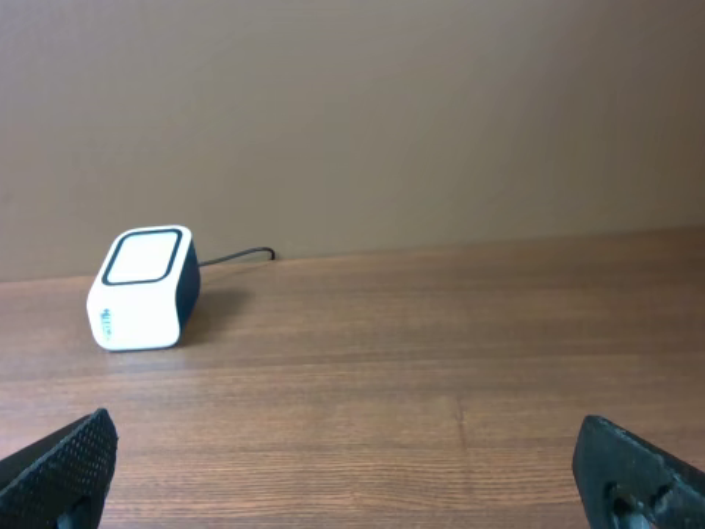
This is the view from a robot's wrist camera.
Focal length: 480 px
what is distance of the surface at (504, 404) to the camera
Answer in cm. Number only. 36.2
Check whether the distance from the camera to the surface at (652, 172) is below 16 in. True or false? False
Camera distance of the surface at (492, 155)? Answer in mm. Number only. 583
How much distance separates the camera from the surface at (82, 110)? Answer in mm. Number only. 561
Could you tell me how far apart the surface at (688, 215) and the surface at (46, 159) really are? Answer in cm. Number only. 82.2
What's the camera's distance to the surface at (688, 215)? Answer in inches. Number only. 24.3
